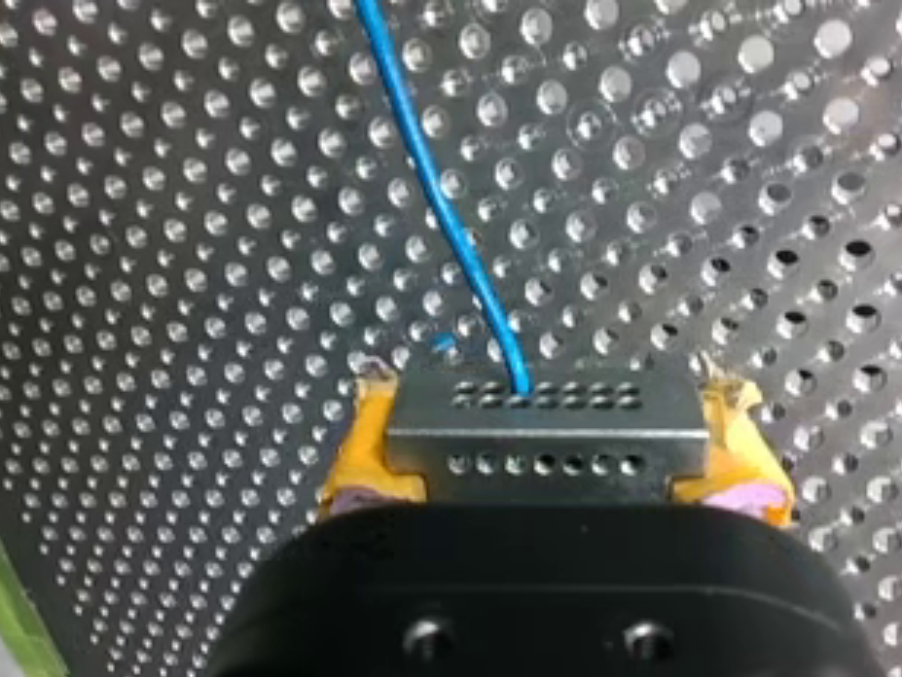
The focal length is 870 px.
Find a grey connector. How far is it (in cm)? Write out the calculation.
Position in the image: (538, 445)
Endpoints: (389, 438), (707, 434)
Span in pixels = sqrt((707 - 389)^2 + (438 - 434)^2) = 318 px
Physical span ≈ 4.2 cm
Depth = focal length * physical span / span in pixels = 870 * 4.2 / 318 = 11.5 cm
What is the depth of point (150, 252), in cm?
34.3
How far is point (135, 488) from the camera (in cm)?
41.2
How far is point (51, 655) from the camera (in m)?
0.510
